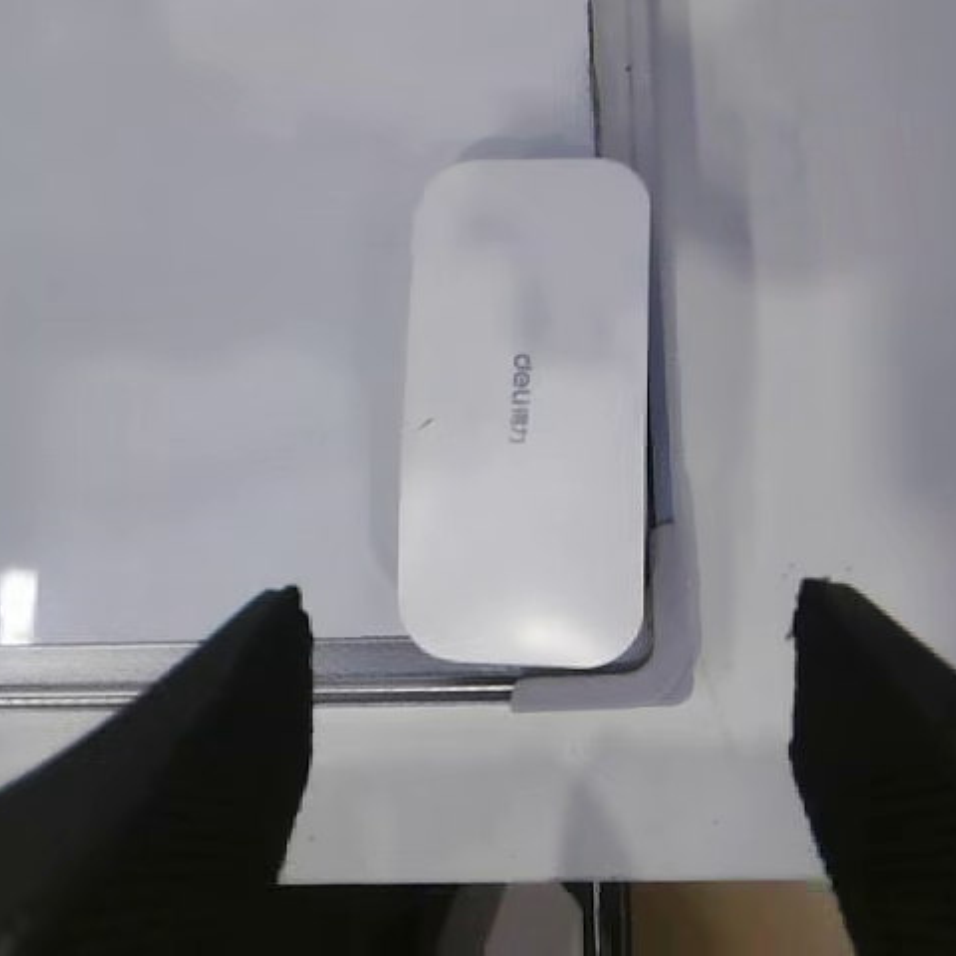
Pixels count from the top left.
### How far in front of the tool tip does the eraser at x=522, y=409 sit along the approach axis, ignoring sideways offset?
0.120 m

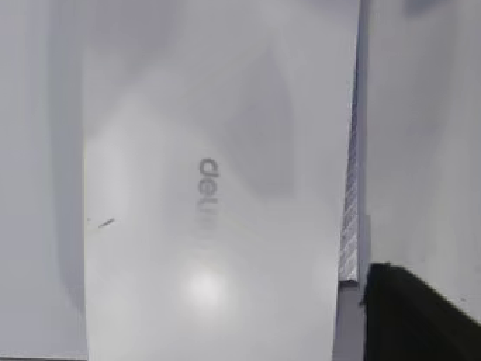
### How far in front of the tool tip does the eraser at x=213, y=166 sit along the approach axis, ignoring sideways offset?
0.043 m

